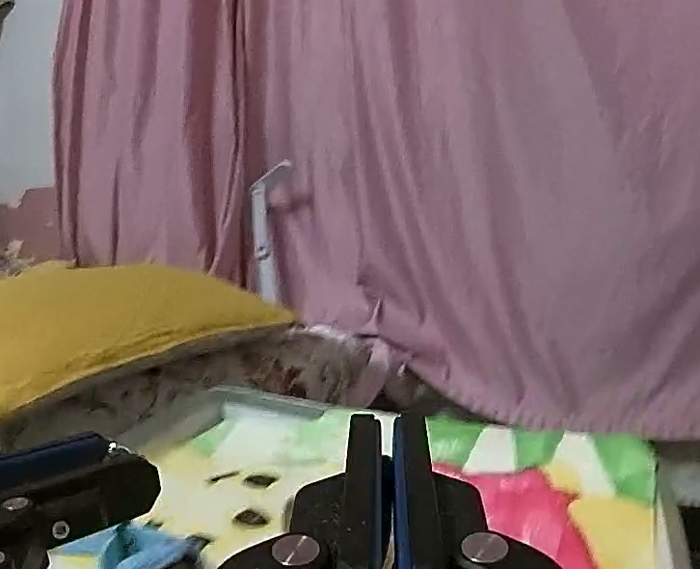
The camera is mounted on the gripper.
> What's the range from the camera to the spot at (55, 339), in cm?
65.1 centimeters
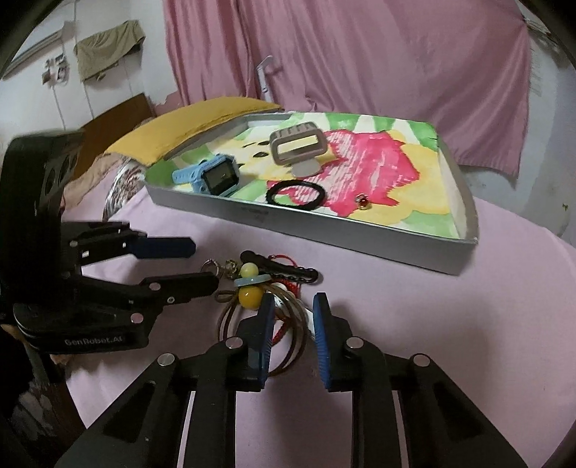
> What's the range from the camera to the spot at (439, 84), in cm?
71.5 centimeters
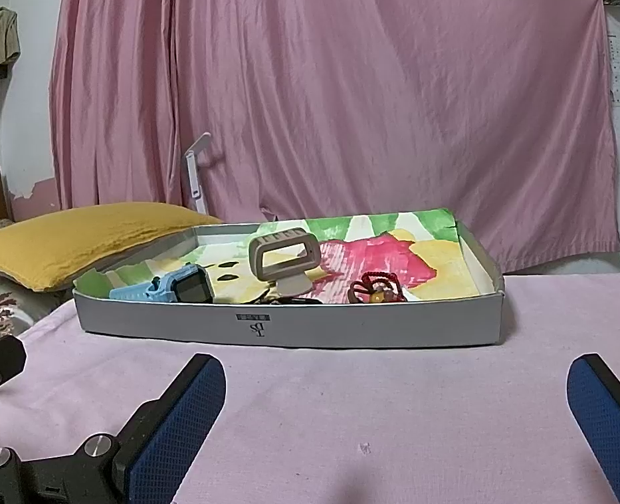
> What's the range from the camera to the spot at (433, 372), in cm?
22.9 centimeters
